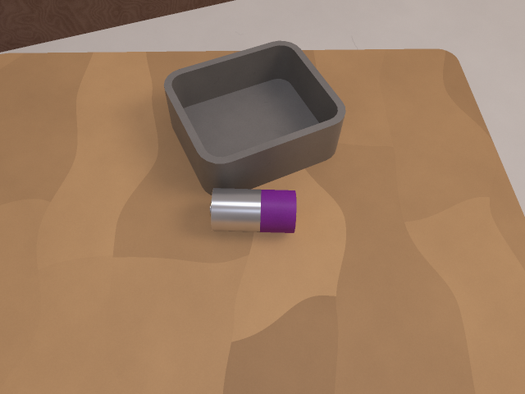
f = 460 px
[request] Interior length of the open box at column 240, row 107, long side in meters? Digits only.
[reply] 0.09
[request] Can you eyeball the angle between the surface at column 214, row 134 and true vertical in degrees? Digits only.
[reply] 90
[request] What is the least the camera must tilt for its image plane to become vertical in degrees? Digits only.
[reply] 57
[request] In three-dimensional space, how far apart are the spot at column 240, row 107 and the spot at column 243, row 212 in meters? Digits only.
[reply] 0.10
